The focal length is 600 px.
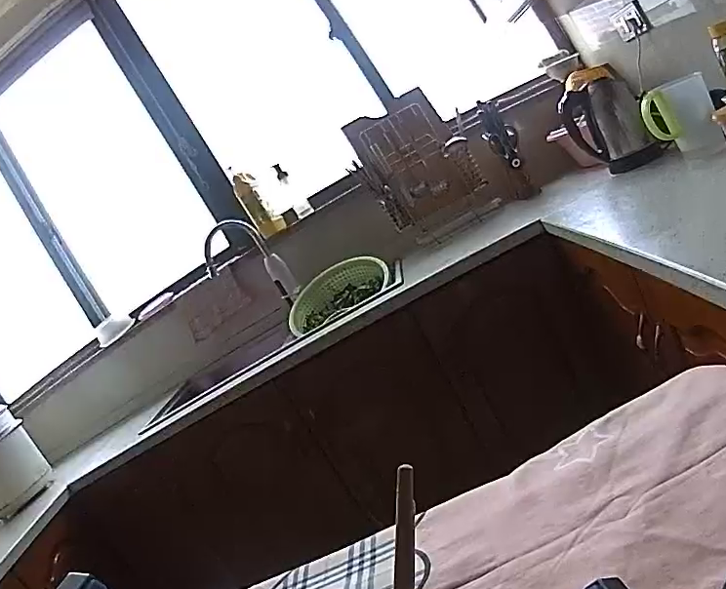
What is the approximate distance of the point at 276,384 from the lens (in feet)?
4.76

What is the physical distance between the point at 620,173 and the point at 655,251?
71.0 cm

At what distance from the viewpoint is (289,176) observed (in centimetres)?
208.4

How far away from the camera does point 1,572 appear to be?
1.13 metres

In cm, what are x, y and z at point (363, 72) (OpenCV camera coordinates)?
(0.7, -82.5, 211.6)

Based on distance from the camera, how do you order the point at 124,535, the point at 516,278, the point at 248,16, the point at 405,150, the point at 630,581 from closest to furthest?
the point at 630,581 → the point at 516,278 → the point at 124,535 → the point at 405,150 → the point at 248,16

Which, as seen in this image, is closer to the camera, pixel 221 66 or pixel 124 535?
pixel 124 535

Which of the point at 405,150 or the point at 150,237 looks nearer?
the point at 405,150

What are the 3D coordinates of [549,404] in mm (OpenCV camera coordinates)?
(473, 264, 1448)

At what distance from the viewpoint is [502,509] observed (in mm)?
488

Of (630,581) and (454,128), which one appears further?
(454,128)

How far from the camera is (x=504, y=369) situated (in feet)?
4.71

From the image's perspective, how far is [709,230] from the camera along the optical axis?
0.69m

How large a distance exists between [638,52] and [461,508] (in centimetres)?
165.0

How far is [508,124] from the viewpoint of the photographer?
6.017 ft

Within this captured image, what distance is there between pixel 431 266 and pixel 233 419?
2.053 ft

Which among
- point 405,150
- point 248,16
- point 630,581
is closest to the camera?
point 630,581

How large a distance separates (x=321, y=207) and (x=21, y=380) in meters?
1.54

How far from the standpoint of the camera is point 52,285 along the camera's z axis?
225.0 centimetres

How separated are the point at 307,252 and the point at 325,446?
735 millimetres

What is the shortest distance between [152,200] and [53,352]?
0.79m

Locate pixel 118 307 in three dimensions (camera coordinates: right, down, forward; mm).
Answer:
(-977, 27, 2281)

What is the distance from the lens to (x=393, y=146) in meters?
1.79
